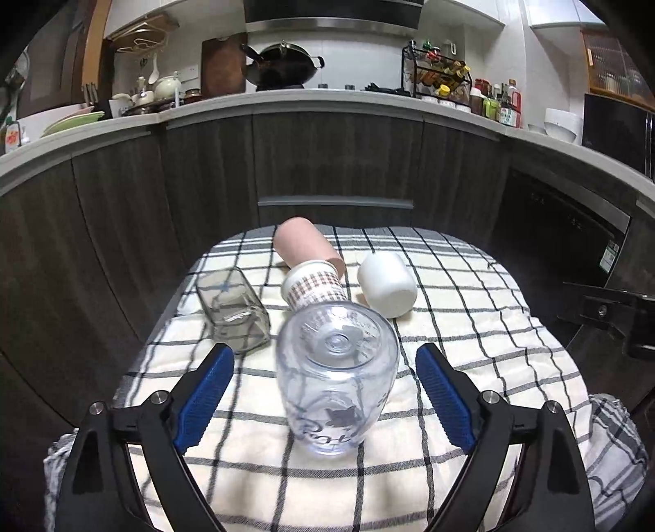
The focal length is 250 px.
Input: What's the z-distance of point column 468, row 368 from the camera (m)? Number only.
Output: 0.242
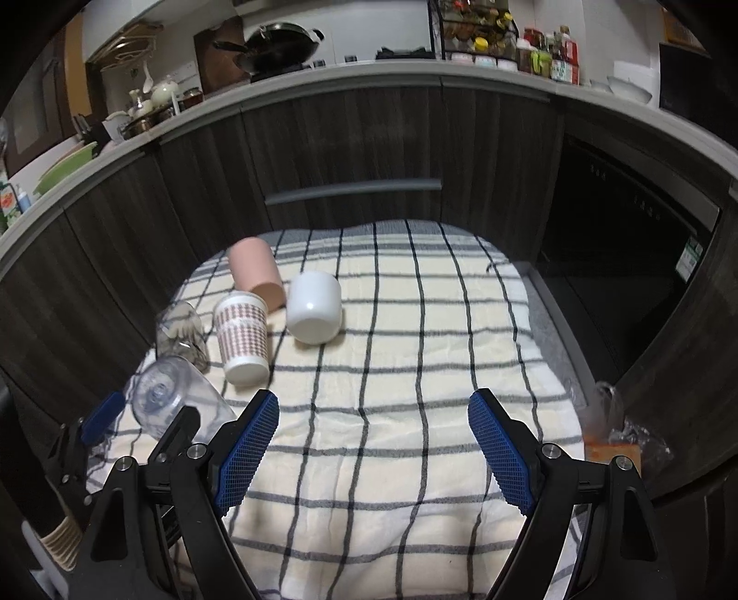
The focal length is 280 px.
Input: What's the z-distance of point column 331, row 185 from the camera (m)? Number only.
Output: 0.840
